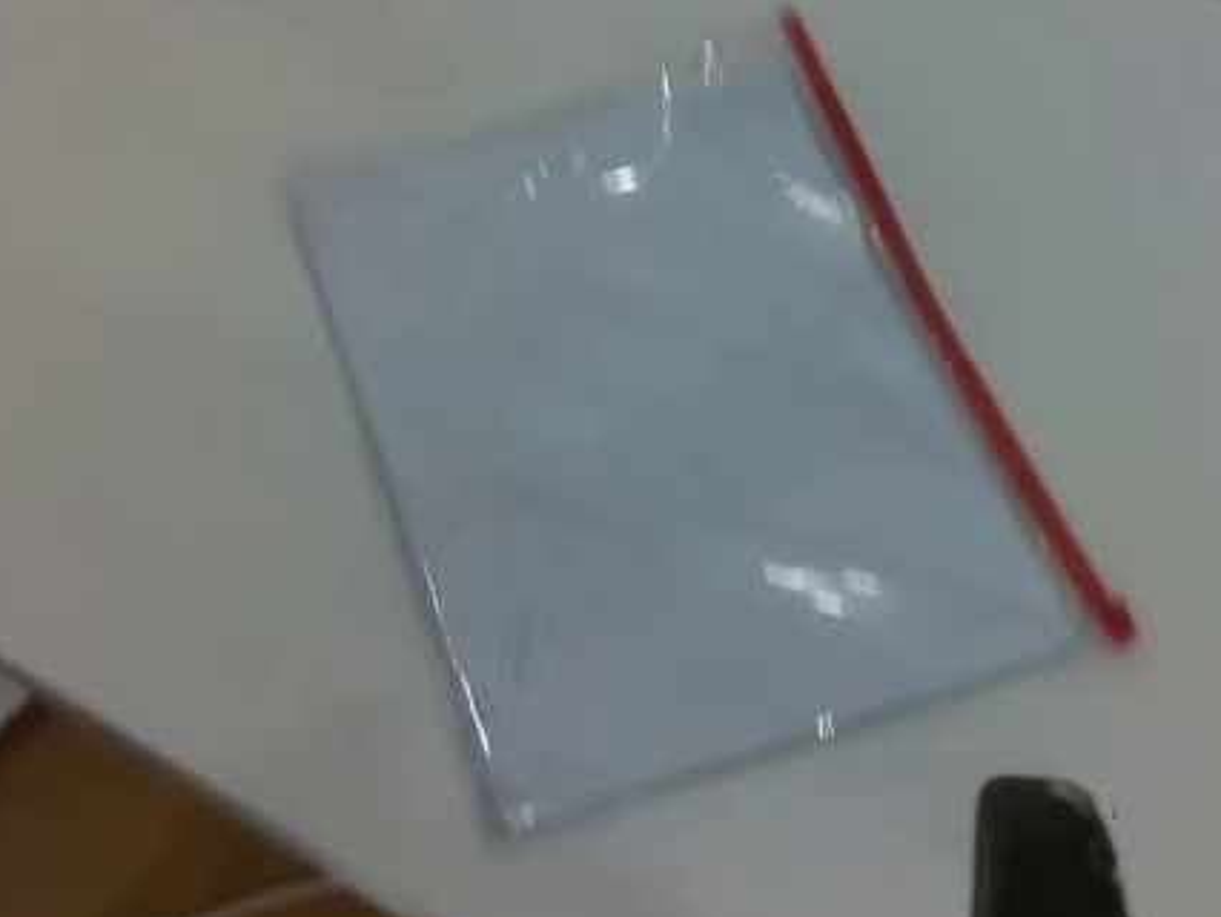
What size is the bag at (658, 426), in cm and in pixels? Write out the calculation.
Real size ≈ 22.7 cm
Edge pixels: (395, 512), (953, 330)
Size in pixels = √((953 − 395)² + (512 − 330)²) = 587 px
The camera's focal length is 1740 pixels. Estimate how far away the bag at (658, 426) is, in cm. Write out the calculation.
Distance from the camera = focal length × real size ÷ size in pixels = 1740 × 22.7 ÷ 587 = 67.3 cm
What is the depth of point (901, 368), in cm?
67.8
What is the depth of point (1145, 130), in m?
0.76
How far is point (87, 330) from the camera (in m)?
0.66
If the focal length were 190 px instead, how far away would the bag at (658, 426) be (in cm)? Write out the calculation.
Distance from the camera = focal length × real size ÷ size in pixels = 190 × 22.7 ÷ 587 = 7.3 cm
